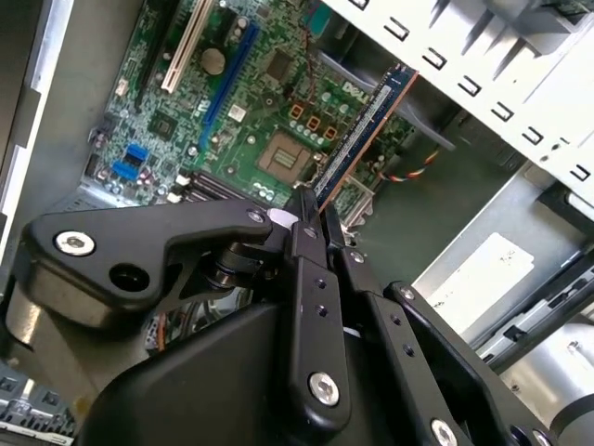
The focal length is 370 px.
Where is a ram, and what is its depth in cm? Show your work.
Pixel: (367, 130)
Edges: (317, 199), (406, 66)
Size in pixels = sqrt((406 - 317)^2 + (199 - 66)^2) = 160 px
Physical size ≈ 5.8 cm
Depth = focal length * physical size / size in pixels = 370 * 5.8 / 160 = 13.4 cm
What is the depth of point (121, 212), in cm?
8.1
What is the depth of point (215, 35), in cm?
29.8
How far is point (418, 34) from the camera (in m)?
0.160
